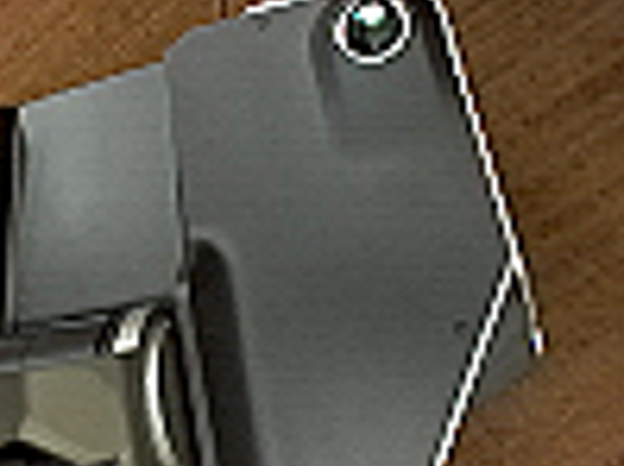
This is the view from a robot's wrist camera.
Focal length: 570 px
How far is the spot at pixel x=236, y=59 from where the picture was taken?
I'd estimate 0.464 metres.
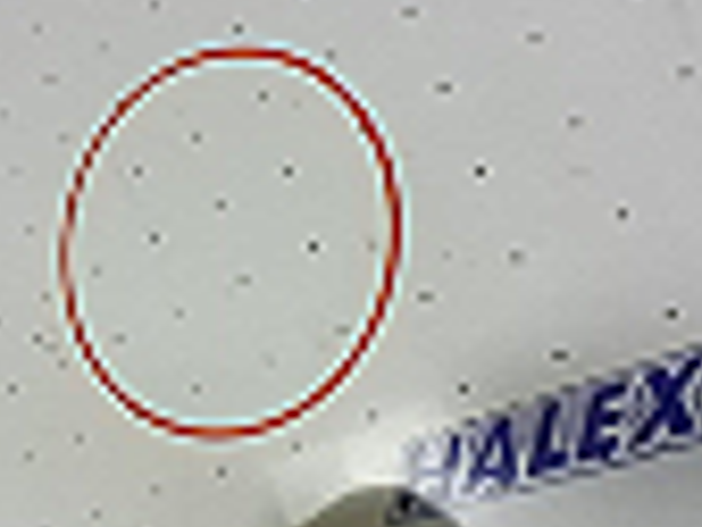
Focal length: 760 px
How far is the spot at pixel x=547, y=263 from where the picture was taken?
I'd estimate 0.196 metres.
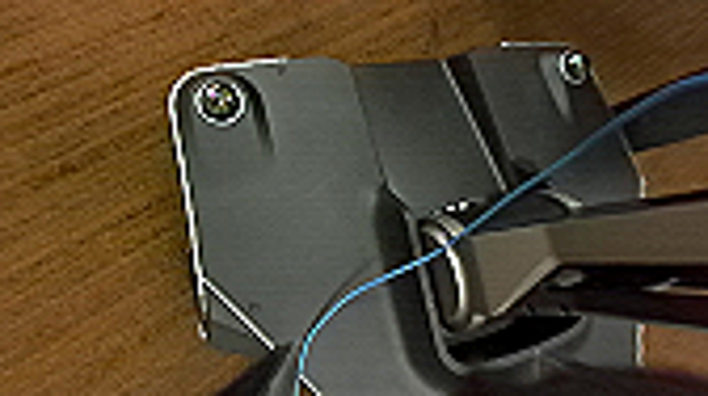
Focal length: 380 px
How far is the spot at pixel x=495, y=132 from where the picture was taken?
I'd estimate 0.545 metres.
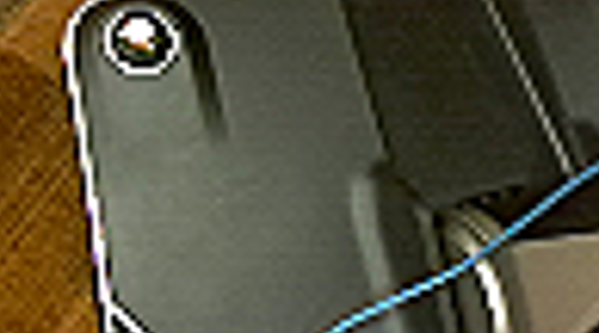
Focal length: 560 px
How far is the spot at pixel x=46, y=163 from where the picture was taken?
I'd estimate 0.689 metres.
